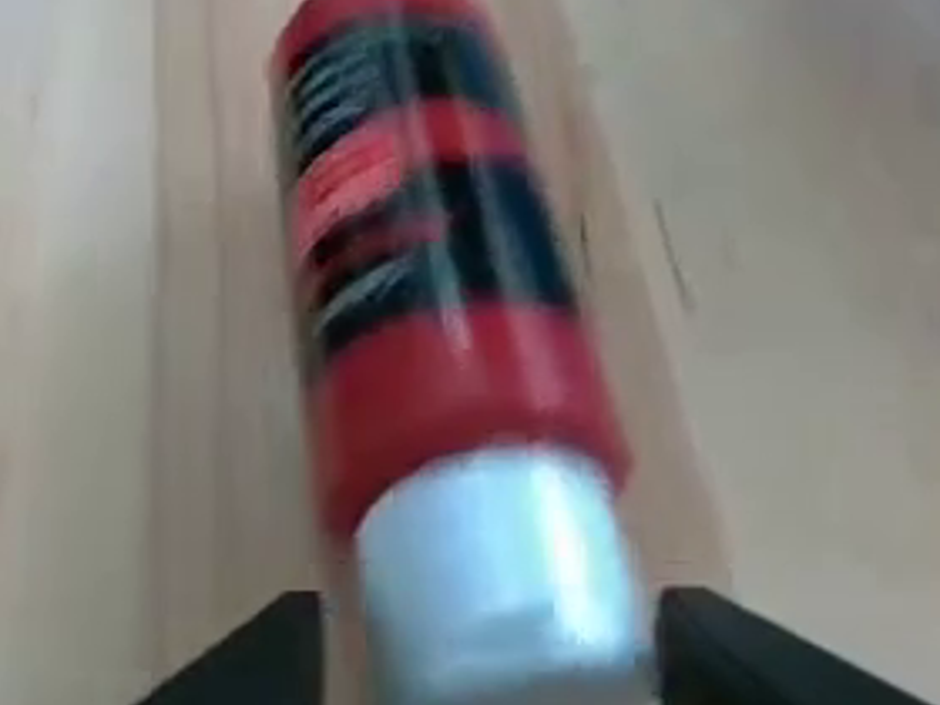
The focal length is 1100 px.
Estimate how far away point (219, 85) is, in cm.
18.2
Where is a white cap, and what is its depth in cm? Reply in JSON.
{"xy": [498, 565], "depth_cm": 9.5}
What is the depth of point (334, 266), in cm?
11.6
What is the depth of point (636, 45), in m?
0.19
